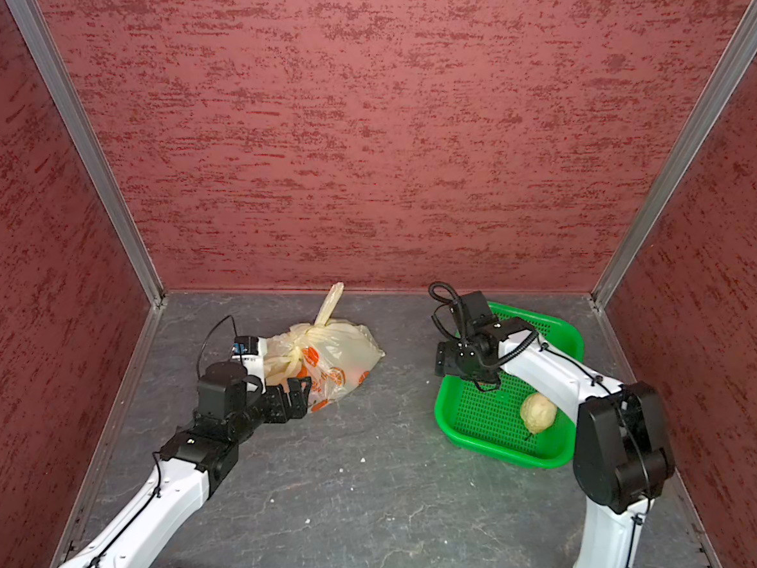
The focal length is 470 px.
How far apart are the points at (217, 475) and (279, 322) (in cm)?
62.5
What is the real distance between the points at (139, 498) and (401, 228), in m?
0.811
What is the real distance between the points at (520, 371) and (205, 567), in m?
0.630
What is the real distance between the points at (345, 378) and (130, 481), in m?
0.467
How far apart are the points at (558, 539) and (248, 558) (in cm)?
56.1
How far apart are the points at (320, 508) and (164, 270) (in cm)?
74.5
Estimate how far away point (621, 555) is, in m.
0.594
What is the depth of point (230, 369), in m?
0.656
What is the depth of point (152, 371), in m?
1.083
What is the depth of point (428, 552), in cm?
83.2
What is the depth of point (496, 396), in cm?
103.8
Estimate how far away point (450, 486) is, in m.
0.911
